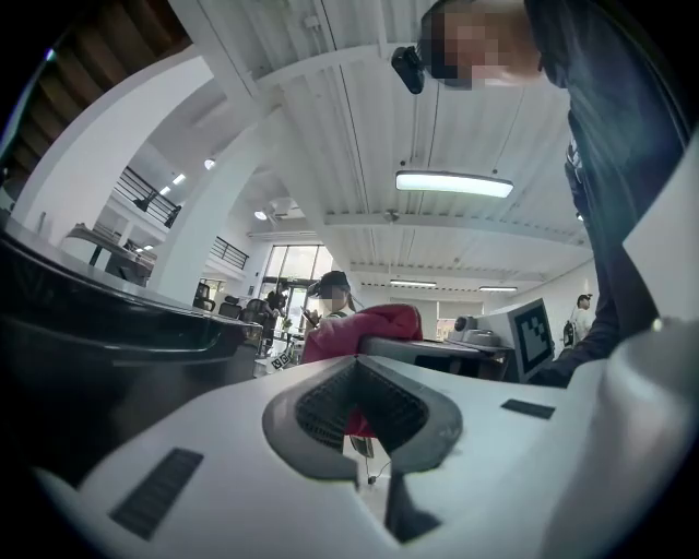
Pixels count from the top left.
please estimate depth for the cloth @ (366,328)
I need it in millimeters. Depth: 139 millimeters.
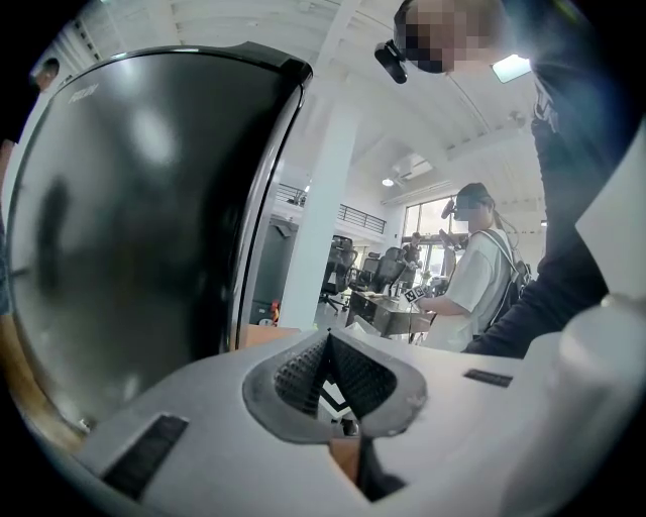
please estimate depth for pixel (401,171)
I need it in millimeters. Depth: 5421 millimeters.
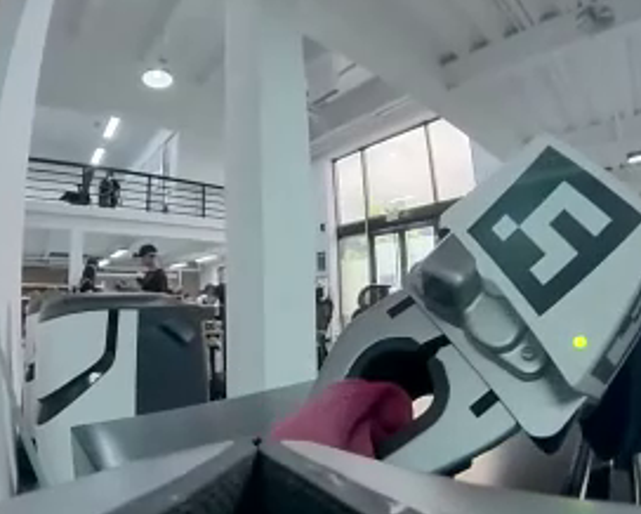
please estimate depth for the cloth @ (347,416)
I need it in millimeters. Depth: 155 millimeters.
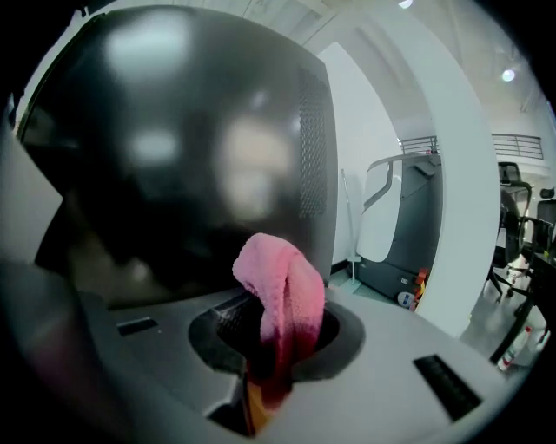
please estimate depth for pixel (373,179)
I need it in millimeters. Depth: 915 millimeters.
